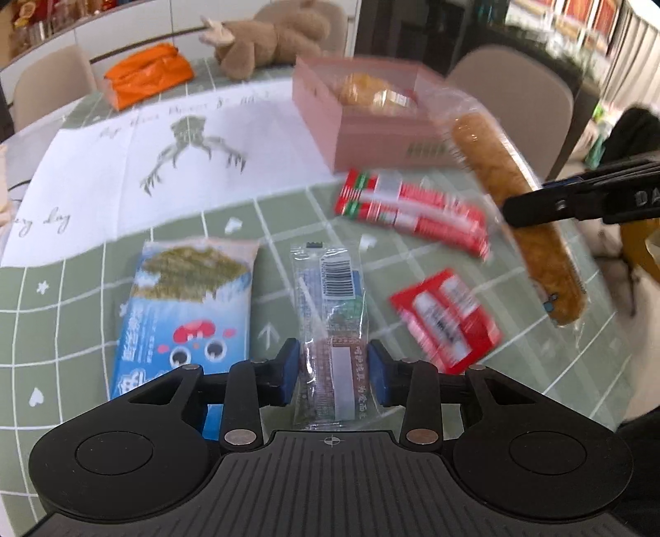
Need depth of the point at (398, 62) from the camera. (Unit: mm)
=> 372 millimeters
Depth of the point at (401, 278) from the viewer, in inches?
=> 8.8 inches
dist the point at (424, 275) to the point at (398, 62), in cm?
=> 34.5 centimeters
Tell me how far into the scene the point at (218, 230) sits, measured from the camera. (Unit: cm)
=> 23.4 centimeters
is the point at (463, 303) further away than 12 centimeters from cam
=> Yes
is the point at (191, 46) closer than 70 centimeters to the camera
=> No
